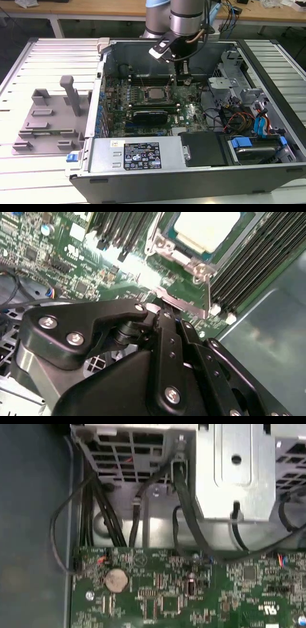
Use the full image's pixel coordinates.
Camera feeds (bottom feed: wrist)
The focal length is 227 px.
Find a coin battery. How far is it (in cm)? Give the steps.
Location: (115, 581)
Edge pixels: (107, 588), (125, 571)
Size in the image = sqrt((125 - 107)^2 + (588 - 571)^2) = 25 px
Actual size ≈ 2.2 cm
Distance from the camera = focal length * actual size / size in the image = 227 * 2.2 / 25 = 20.0 cm
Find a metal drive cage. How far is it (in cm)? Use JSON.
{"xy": [236, 469], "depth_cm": 13.3}
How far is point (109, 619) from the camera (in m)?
0.204
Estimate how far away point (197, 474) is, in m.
0.131
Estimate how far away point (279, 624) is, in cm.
21.5
